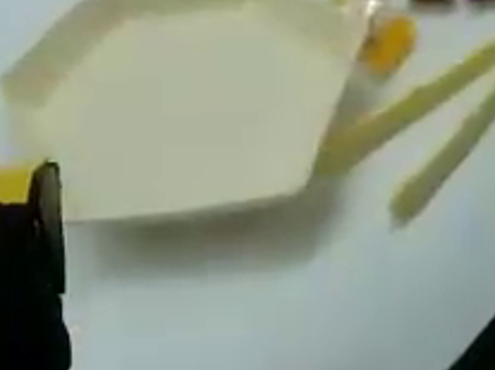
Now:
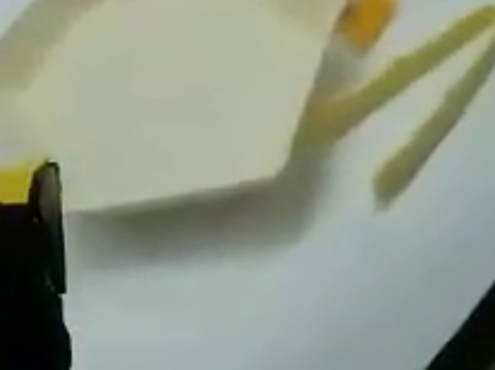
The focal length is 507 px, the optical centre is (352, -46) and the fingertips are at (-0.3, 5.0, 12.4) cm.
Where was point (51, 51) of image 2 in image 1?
[73, 68]
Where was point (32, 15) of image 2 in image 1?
[57, 34]
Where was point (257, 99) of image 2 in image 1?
[278, 121]
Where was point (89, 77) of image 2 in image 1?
[111, 95]
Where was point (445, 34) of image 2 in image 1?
[463, 65]
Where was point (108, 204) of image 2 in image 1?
[127, 215]
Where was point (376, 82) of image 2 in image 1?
[395, 108]
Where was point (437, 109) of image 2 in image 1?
[453, 136]
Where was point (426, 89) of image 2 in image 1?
[444, 116]
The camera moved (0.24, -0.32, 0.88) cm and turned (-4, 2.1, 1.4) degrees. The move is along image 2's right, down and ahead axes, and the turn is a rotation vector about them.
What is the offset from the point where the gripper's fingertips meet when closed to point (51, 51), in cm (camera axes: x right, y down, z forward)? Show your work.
Match in image 1: (73, 68)
Lens distortion: too large to triangulate
Estimated depth ≈ 27.7 cm
Right of the camera ≈ -19.2 cm
Down from the camera ≈ 6.2 cm
Offset = (right, down, depth) - fingertips = (-19.2, 6.2, 27.7) - (-0.3, 5.0, 12.4) = (-18.9, 1.2, 15.3) cm
If I closed now, would that point be between the fingertips? no
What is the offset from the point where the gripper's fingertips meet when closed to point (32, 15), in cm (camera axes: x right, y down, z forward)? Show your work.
Match in image 1: (57, 34)
Lens distortion: too large to triangulate
Estimated depth ≈ 27.5 cm
Right of the camera ≈ -20.5 cm
Down from the camera ≈ 3.9 cm
Offset = (right, down, depth) - fingertips = (-20.5, 3.9, 27.5) - (-0.3, 5.0, 12.4) = (-20.2, -1.1, 15.1) cm
If I closed now, would that point be between the fingertips? no
